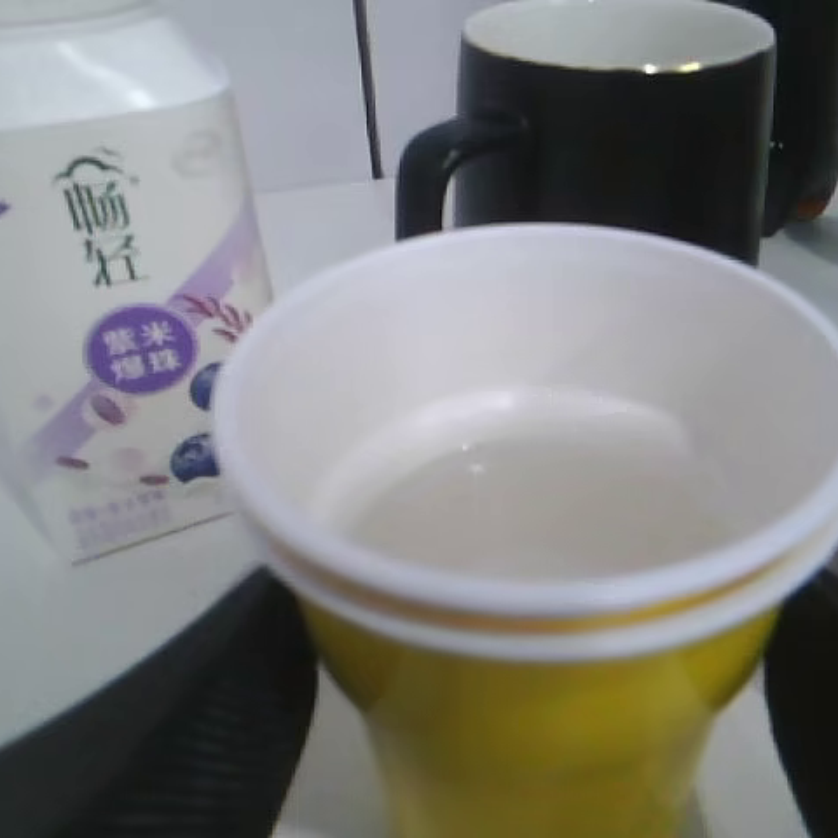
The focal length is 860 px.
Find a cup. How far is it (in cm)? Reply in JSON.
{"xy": [610, 112], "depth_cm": 19.3}
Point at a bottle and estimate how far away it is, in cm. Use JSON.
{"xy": [112, 266], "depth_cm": 15.4}
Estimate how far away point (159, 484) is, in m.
0.18
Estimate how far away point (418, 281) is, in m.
0.12
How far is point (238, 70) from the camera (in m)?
0.33
